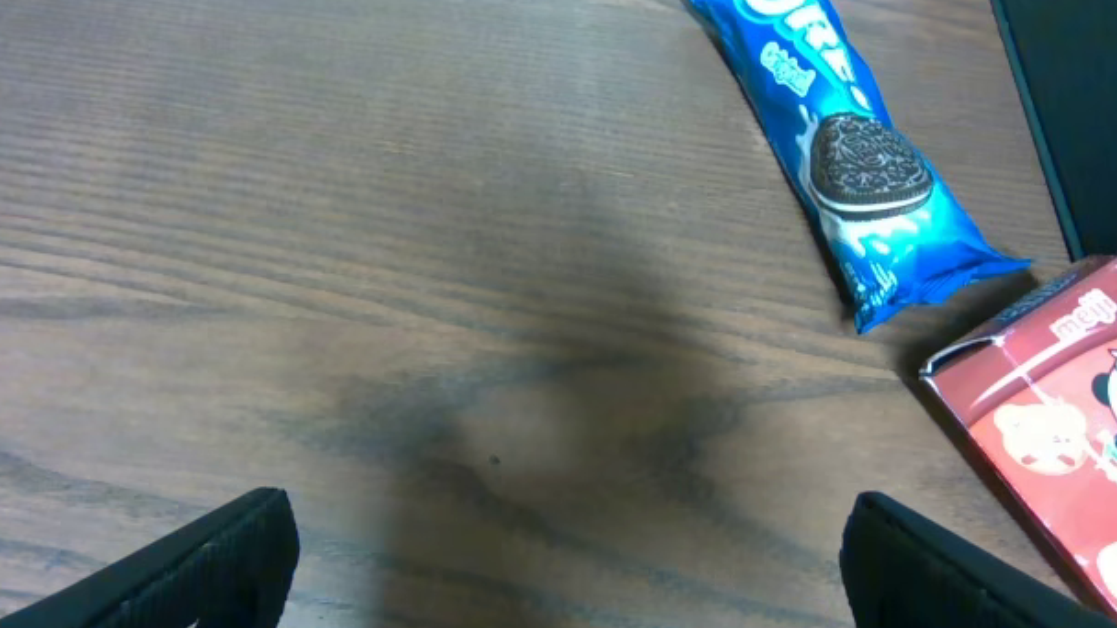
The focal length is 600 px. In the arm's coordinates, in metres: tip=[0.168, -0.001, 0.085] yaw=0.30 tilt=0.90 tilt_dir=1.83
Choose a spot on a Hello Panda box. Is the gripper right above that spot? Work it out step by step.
Hello Panda box: pixel (1040, 381)
Going straight down, the gripper lands at: (540, 555)
Error right in the picture ≈ 0.146 m
Error up in the picture ≈ 0.048 m
Picture right, in the arm's axes = (cos(yaw), sin(yaw)) = (cos(0.30), sin(0.30)) = (0.955, 0.296)
Picture up, in the arm's axes = (-sin(yaw), cos(yaw)) = (-0.296, 0.955)
Move = error right × picture right + error up × picture up = 0.146 × (0.955, 0.296) + 0.048 × (-0.296, 0.955) = (0.125, 0.089) m
New position = tip + move = (0.168, -0.001) + (0.125, 0.089) = (0.293, 0.088) m
Distance to move = √(0.125² + 0.089²) = 0.153 m
Lined up (within 0.02 m)? 0.153 ≥ 0.02, so no
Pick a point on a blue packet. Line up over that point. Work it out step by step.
Blue packet: pixel (910, 246)
Going straight down, the gripper lands at: (540, 555)
Error right in the picture ≈ 0.119 m
Error up in the picture ≈ 0.095 m
Picture right, in the arm's axes = (cos(yaw), sin(yaw)) = (cos(0.30), sin(0.30)) = (0.955, 0.296)
Picture up, in the arm's axes = (-sin(yaw), cos(yaw)) = (-0.296, 0.955)
Move = error right × picture right + error up × picture up = 0.119 × (0.955, 0.296) + 0.095 × (-0.296, 0.955) = (0.086, 0.126) m
New position = tip + move = (0.168, -0.001) + (0.086, 0.126) = (0.254, 0.125) m
Distance to move = √(0.086² + 0.126²) = 0.153 m
Lined up before the move (within 0.02 m)? 0.153 ≥ 0.02, so no
